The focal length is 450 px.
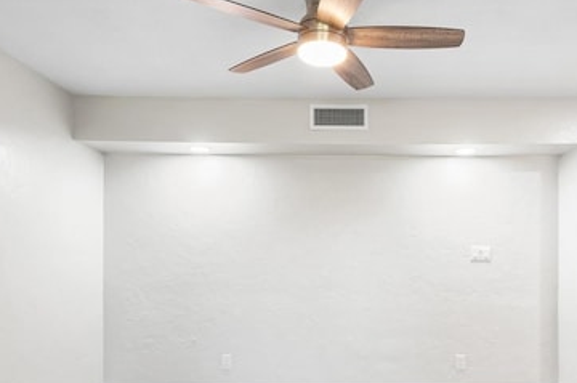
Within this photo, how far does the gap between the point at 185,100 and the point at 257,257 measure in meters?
1.41

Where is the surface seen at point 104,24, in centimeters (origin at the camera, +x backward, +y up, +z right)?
(-269, 88, -96)

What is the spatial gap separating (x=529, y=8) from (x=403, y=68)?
0.90 m

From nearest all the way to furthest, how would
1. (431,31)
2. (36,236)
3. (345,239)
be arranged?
(431,31)
(36,236)
(345,239)

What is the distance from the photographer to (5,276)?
2.93 m

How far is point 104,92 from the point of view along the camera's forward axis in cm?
375

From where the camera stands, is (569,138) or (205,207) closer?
(569,138)

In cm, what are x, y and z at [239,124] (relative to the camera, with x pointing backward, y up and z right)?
(-374, 51, -36)

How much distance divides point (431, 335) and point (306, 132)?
2052 mm

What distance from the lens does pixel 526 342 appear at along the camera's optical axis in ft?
11.7

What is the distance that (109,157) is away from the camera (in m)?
4.21

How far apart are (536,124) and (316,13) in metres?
2.33

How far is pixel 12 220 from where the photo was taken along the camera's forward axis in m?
3.04

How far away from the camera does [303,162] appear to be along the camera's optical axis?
159 inches

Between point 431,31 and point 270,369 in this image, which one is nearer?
point 431,31

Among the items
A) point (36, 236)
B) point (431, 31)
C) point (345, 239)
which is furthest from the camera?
point (345, 239)

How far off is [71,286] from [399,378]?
2.77 meters

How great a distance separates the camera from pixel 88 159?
3986 millimetres

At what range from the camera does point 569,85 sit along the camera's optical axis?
313 cm

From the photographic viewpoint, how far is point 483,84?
3.21 m

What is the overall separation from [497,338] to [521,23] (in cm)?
258

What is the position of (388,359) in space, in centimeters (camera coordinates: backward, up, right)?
(-370, -149, 89)

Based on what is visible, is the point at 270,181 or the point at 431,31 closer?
the point at 431,31
